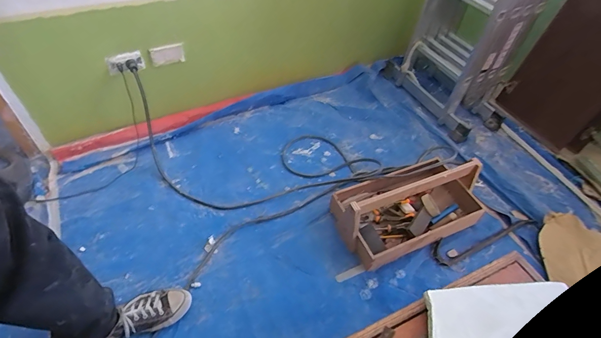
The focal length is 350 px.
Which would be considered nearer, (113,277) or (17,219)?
(17,219)

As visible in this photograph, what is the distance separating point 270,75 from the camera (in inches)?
59.94

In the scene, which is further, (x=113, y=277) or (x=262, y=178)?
(x=262, y=178)

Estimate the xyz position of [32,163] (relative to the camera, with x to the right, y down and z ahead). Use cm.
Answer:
(-100.6, -2.2, 130.9)

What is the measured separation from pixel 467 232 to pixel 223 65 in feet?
3.62

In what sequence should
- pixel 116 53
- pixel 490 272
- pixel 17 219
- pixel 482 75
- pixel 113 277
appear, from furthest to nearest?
pixel 482 75
pixel 116 53
pixel 113 277
pixel 490 272
pixel 17 219

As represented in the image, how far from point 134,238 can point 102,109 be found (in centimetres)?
51.1

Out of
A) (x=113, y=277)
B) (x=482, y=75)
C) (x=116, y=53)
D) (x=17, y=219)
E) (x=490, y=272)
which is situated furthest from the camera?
(x=482, y=75)

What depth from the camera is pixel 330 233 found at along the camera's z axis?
1.17 meters

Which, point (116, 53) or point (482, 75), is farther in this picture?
point (482, 75)

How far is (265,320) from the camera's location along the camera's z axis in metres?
0.98

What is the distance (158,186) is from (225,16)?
67.2cm

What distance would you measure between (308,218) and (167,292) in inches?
19.46

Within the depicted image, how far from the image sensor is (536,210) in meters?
1.22

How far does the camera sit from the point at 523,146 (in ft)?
4.76

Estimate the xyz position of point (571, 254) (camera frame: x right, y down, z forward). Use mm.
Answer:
(877, 276, 1127)

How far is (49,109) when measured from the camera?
1.28 meters

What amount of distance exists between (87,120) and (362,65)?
1239 millimetres

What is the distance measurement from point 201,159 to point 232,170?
13.7 centimetres

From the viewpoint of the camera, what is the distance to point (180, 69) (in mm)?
1347

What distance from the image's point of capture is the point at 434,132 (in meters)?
1.49

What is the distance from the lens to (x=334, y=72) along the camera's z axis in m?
1.66

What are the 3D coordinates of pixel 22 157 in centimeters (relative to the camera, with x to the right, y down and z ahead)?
(-104.4, -4.5, 131.0)
